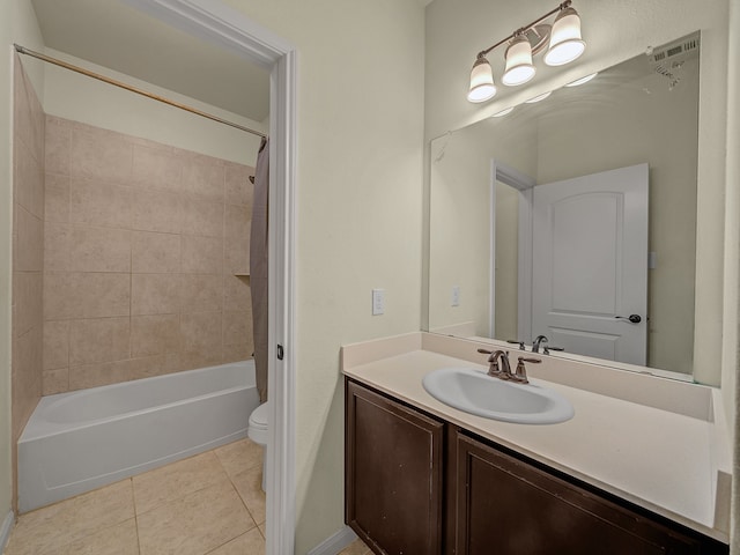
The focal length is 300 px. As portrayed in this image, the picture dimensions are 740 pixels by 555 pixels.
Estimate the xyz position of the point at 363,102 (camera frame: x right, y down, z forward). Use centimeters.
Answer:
(-3, -81, 138)

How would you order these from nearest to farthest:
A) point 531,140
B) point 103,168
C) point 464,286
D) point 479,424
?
point 479,424 < point 531,140 < point 464,286 < point 103,168

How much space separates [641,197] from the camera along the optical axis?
1000 mm

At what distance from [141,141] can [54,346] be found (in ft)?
5.11

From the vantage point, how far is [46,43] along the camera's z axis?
6.25 ft

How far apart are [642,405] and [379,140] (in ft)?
4.69

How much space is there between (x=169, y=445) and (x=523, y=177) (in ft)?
8.26

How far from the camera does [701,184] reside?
863mm

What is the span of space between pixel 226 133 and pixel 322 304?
230 centimetres

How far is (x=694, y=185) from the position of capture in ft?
2.89

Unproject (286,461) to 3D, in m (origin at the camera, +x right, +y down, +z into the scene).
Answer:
(-0.32, 0.71, 1.15)

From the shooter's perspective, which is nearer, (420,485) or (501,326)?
(420,485)

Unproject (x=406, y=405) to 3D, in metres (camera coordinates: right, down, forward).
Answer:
(0.12, 0.44, 1.03)

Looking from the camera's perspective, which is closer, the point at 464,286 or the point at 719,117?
the point at 719,117

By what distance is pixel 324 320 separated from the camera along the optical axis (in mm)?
1256

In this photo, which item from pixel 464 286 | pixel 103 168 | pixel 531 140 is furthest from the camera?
pixel 103 168

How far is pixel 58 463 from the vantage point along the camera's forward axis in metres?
1.56

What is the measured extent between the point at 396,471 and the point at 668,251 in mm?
1136

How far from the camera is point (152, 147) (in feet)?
7.68

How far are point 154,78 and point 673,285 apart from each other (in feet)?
10.7

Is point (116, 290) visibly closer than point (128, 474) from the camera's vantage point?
No

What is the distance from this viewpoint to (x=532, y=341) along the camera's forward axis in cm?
126

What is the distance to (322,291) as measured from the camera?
4.09 feet
